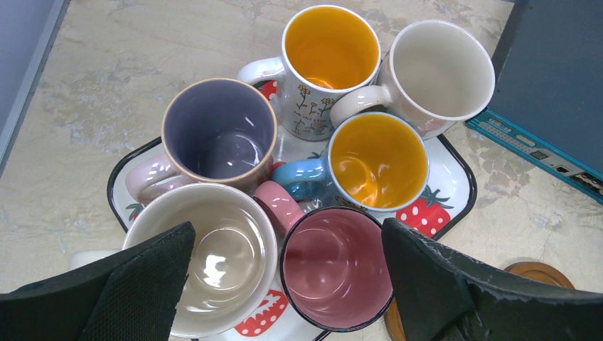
To slide the strawberry tray at 434,213 away from the centre of the photo, which side of it should you push on, right or left?
left
To crop away whatever lies beyond the pink cup at 333,266, on the side opposite the purple-lined cup at 218,126, which edge of the image would you trim, right or left?
right
Would panning the wrist camera slightly left bring the strawberry tray at 434,213 nearer the image centre?
no
If this photo is mirrored horizontally, which side of the purple-lined cup at 218,126 will the pink cup at 333,266 be on, right or left?
left
